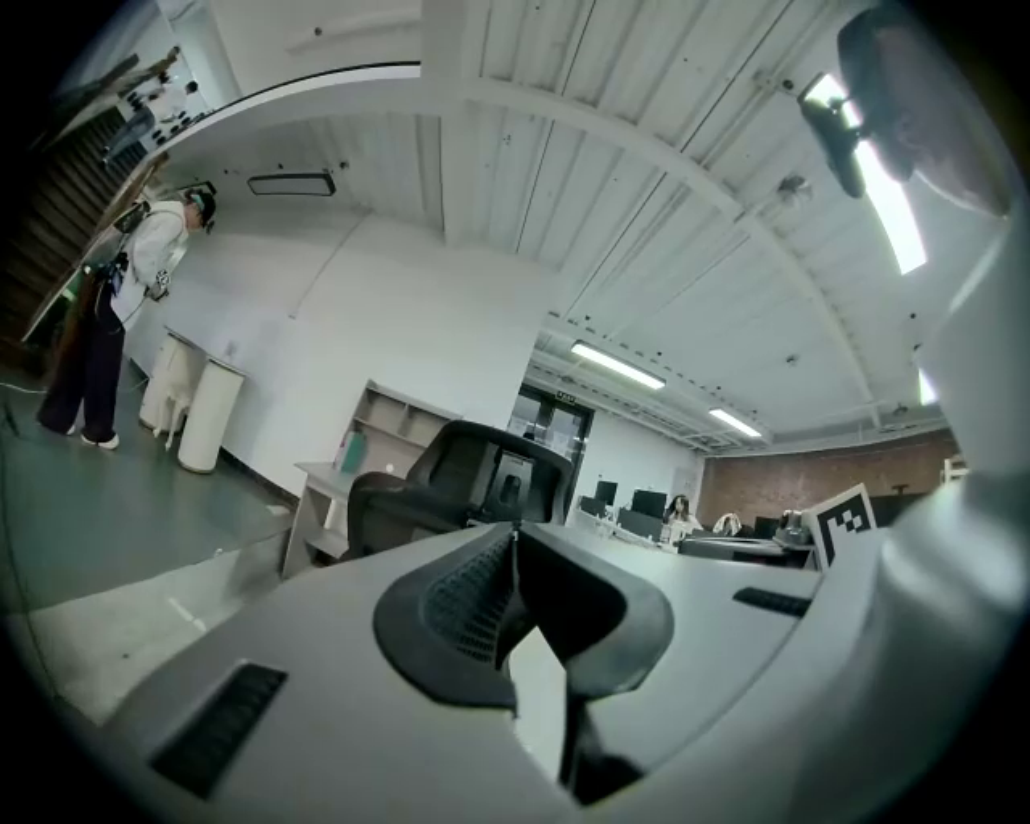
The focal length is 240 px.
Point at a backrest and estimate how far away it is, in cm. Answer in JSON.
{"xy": [509, 477], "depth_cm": 39.4}
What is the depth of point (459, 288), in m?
1.847
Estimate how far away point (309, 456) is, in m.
1.409
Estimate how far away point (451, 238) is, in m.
1.825
